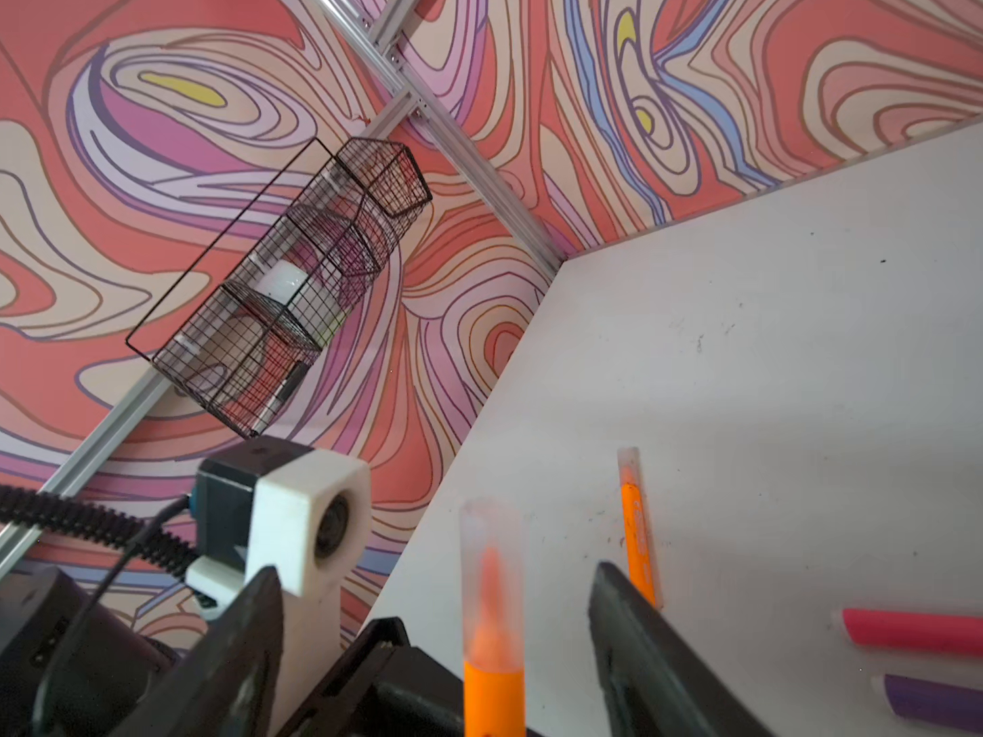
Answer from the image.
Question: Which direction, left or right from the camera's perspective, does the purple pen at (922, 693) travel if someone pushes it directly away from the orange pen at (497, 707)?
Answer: Right.

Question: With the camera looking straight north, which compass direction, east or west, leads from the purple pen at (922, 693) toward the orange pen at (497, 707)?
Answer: West.

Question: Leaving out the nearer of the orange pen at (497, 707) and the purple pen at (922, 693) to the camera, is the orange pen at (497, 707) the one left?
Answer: No.

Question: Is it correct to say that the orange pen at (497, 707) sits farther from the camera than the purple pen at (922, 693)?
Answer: No.

